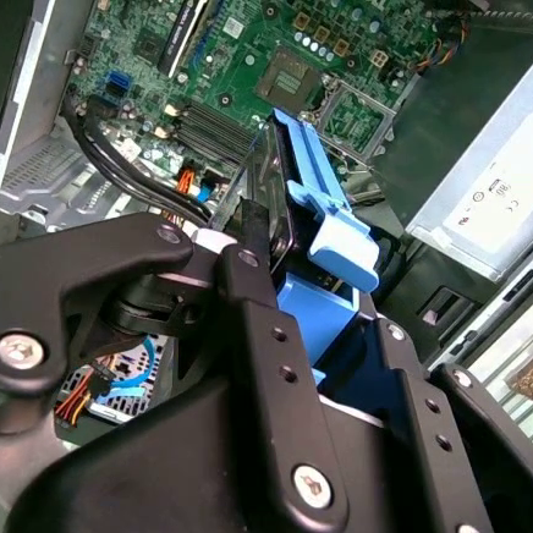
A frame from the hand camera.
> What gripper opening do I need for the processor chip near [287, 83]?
about 40 millimetres
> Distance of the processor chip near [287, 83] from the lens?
about 393 millimetres
